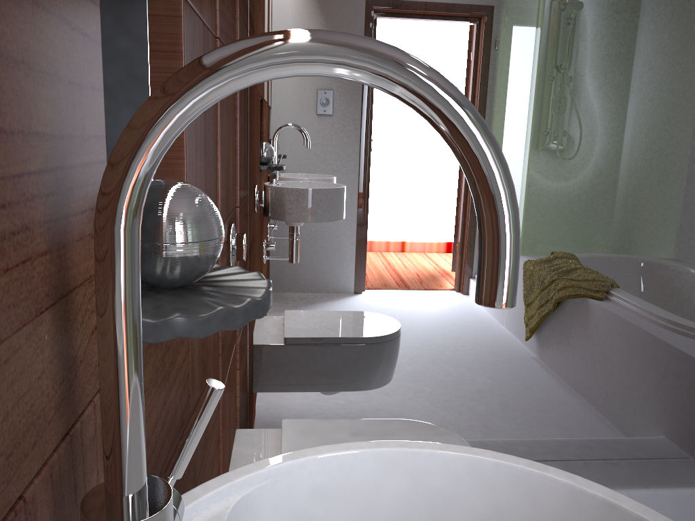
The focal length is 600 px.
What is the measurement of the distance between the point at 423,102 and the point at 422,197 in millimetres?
1460

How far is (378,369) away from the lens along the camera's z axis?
179 centimetres

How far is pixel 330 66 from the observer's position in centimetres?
25

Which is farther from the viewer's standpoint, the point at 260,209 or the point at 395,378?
the point at 395,378

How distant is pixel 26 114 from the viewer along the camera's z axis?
28 cm

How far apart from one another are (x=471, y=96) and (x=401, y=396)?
89cm

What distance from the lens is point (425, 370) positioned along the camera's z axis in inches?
71.2

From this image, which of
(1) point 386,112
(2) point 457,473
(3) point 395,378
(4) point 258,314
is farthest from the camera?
(3) point 395,378

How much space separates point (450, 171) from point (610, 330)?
2.32 feet

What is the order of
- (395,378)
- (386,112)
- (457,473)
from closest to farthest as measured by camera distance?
(457,473)
(386,112)
(395,378)

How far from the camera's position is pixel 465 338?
1.80 m

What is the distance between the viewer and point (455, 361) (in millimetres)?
1810

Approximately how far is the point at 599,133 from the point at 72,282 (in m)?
1.66

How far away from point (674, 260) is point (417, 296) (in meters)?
0.79

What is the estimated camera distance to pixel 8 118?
261 millimetres

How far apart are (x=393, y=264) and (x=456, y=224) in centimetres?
21

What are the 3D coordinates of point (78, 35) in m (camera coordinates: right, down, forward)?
(-0.15, -0.13, 0.35)

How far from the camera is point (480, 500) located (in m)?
0.50

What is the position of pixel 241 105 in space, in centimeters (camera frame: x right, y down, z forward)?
(-24, -36, 140)

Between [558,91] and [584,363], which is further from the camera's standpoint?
[584,363]

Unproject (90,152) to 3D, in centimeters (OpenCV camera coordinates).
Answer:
(-16, -7, 37)

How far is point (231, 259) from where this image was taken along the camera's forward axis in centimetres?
118

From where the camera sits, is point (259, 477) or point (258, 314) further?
point (258, 314)
